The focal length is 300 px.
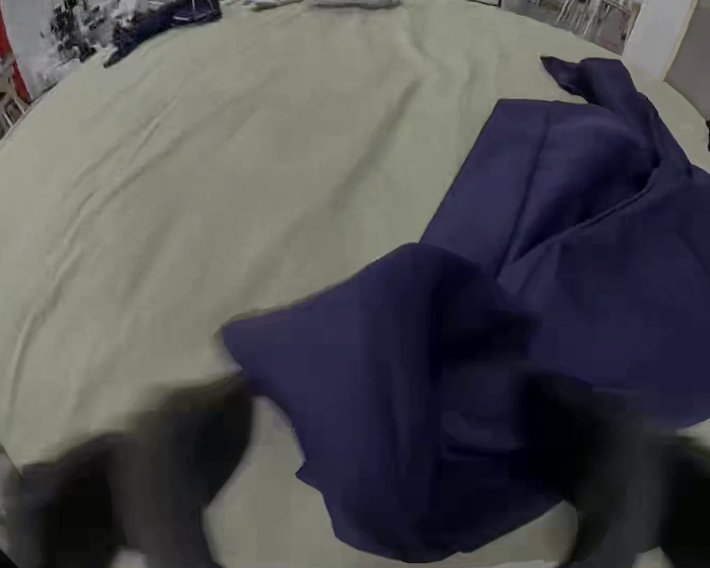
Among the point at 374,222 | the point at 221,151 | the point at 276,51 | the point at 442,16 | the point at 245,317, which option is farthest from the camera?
the point at 442,16

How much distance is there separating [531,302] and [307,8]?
2.137 ft

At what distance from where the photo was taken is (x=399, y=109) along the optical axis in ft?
0.706

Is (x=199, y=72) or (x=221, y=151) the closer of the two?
(x=221, y=151)

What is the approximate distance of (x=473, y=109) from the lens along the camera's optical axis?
0.218 meters

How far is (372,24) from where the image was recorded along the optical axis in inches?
13.38

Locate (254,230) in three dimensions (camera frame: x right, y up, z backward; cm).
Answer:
(-5.8, 2.9, -16.3)

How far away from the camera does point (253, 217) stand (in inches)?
6.60

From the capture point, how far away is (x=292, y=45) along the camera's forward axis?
29.4 centimetres

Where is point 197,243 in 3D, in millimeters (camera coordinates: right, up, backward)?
(-93, 21, -160)

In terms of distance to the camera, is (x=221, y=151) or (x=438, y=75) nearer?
(x=221, y=151)

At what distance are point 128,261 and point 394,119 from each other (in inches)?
8.53

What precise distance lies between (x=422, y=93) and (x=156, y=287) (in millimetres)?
261

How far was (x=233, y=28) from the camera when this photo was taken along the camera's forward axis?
367 mm

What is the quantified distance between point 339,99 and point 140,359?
24.0 centimetres

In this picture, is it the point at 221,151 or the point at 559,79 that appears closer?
the point at 221,151

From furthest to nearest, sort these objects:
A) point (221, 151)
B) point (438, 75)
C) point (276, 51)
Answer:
point (276, 51), point (438, 75), point (221, 151)

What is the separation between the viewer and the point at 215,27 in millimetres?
386

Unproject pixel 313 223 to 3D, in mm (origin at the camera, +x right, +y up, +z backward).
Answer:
(-24, 33, -164)

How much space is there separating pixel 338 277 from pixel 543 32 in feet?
2.522

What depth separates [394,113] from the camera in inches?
8.32

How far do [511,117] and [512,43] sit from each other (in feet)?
1.033

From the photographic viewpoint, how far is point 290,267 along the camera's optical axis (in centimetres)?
15.3
